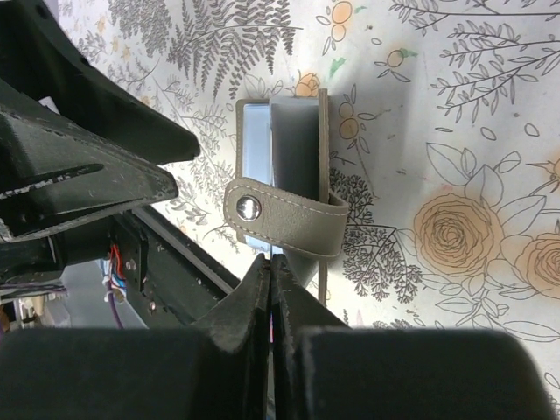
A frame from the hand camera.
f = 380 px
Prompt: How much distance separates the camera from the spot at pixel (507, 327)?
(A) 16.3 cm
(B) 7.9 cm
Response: A

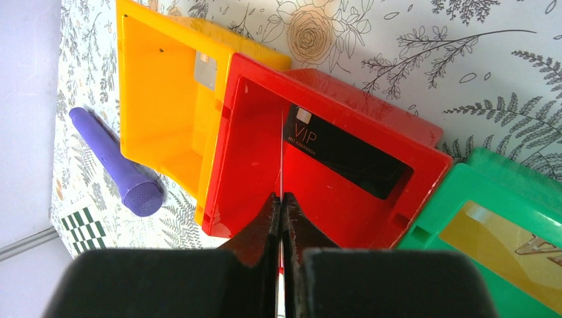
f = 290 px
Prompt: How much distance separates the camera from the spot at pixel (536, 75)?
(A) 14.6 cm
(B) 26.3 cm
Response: A

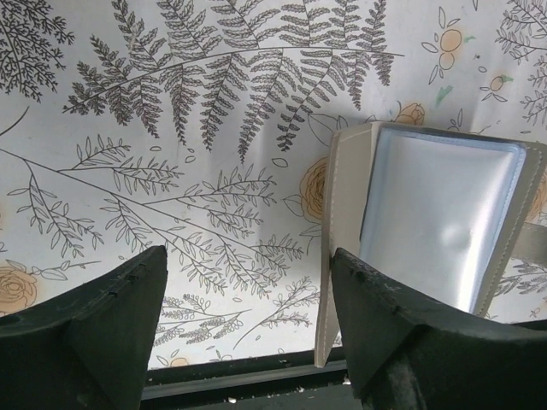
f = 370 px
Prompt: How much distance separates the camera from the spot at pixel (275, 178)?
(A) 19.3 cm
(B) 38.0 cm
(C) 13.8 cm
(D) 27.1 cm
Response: A

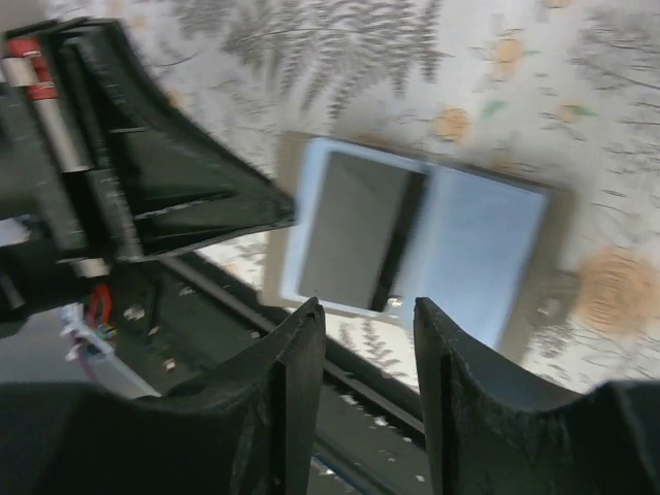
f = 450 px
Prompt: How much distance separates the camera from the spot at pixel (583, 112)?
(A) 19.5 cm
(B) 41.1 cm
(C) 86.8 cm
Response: A

